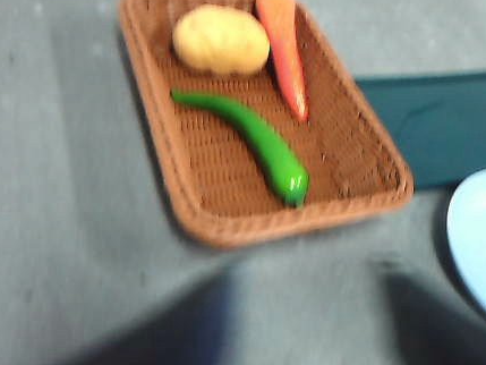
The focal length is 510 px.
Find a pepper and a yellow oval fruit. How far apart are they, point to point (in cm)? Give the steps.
Pepper: at (250, 138), depth ≈ 44.6 cm
Yellow oval fruit: at (220, 40), depth ≈ 47.8 cm
Gap across the image ≈ 9.9 cm
Depth gap = 47.8 - 44.6 = 3.2 cm
Total distance = √(gap across the image² + depth gap²) = √(9.9² + 3.2²) = 10.4 cm
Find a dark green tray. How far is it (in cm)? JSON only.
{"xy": [471, 121], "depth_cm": 60.1}
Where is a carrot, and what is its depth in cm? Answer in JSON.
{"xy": [282, 48], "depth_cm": 50.9}
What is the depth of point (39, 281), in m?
0.351
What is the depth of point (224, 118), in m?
0.472
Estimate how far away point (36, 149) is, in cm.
42.0
